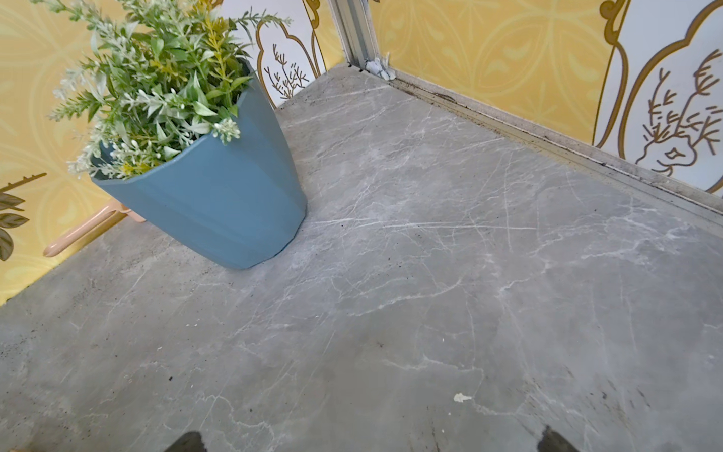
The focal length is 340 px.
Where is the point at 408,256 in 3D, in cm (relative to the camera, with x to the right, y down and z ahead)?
(3.9, 2.4, 27.7)

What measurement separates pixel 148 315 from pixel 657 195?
0.479 m

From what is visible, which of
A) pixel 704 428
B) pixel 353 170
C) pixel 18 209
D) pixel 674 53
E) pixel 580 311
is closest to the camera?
pixel 704 428

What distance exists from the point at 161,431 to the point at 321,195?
234 millimetres

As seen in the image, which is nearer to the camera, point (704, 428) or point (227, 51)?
point (704, 428)

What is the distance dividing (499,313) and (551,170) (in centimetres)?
13.4

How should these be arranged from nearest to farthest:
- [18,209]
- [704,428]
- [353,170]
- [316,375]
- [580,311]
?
[704,428] < [580,311] < [316,375] < [353,170] < [18,209]

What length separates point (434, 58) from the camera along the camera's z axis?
469mm

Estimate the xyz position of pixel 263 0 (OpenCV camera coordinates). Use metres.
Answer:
(-0.127, -0.269, 0.466)

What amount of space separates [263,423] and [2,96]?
1.414 feet

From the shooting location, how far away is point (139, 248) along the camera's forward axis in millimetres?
403

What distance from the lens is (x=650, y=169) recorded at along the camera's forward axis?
30.9cm

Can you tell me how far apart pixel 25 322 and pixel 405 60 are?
1.879ft

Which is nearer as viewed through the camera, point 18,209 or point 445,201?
point 445,201

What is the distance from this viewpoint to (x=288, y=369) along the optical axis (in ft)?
0.804

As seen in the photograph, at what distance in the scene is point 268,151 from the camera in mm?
268

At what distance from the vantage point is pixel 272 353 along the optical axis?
0.848 ft

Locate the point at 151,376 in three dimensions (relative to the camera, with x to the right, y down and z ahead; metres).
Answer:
(-0.179, 0.120, 0.280)

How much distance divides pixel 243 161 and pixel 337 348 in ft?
0.470

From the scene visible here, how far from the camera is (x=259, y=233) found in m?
0.289

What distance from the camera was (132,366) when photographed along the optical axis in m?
0.292

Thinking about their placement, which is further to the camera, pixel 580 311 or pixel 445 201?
pixel 445 201

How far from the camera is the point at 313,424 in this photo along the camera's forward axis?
0.704 feet
